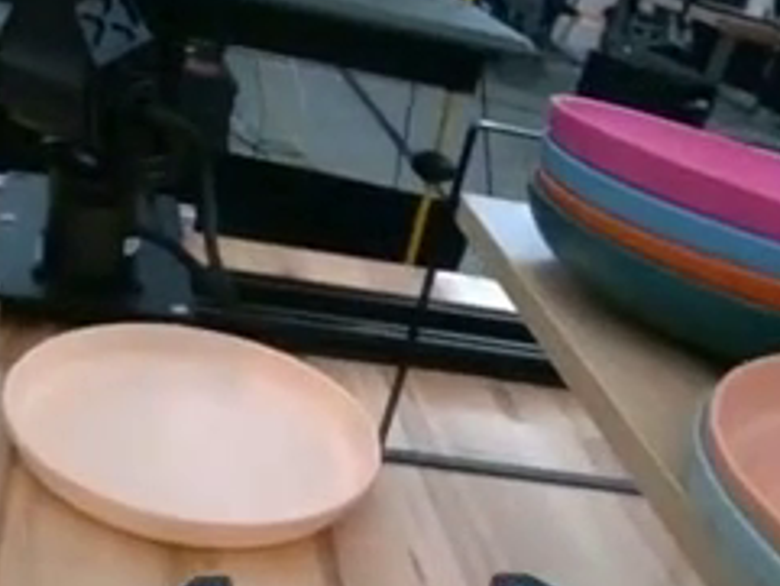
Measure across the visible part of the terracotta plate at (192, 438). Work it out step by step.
Real size ~ 18.1 cm
Opposite edges: (5, 400), (373, 473)
Apparent size = sqrt((373 - 5)**2 + (473 - 400)**2) = 375 px
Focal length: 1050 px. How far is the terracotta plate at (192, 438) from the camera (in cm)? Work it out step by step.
Depth = focal length * real size / apparent size = 1050 * 18.1 / 375 = 50.7 cm
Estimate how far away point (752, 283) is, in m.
0.321
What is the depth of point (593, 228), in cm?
36.0
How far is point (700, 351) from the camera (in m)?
0.355
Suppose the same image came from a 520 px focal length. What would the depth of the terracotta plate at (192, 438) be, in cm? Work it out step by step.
Depth = focal length * real size / apparent size = 520 * 18.1 / 375 = 25.1 cm
